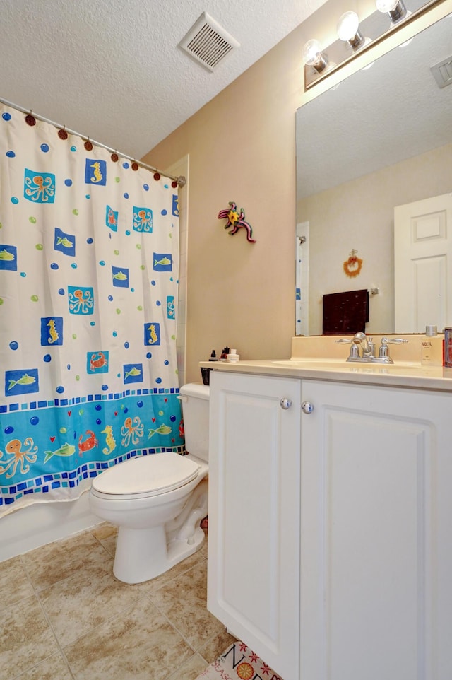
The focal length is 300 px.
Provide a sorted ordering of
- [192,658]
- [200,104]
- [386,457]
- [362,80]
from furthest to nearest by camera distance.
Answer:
[200,104], [362,80], [192,658], [386,457]

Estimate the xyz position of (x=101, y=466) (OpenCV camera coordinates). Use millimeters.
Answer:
(-648, 659, 1572)

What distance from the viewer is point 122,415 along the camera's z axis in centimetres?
166

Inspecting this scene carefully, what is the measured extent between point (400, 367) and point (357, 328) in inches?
11.7

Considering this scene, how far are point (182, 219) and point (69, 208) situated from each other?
27.2 inches

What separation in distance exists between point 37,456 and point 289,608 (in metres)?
1.22

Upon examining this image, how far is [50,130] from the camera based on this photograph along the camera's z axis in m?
1.47

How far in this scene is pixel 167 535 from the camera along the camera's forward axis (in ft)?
4.71

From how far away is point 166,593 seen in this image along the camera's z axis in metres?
1.16

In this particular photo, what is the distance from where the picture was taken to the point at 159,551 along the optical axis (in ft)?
4.19

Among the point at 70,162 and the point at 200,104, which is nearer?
the point at 70,162

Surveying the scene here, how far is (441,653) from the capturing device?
521 millimetres

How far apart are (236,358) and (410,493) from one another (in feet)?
2.97

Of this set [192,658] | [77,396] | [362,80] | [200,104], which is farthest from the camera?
[200,104]

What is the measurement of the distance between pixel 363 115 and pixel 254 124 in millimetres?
582

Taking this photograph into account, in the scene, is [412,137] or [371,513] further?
[412,137]

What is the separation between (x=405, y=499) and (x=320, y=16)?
1808 mm

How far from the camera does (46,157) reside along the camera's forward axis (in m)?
1.46

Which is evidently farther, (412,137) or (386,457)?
(412,137)

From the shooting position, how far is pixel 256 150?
1525 millimetres

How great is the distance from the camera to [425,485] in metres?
0.53

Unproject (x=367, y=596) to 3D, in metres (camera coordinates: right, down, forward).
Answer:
(0.28, 0.50, 0.60)

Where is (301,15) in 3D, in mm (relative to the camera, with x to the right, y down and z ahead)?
(325, -1398, 1307)
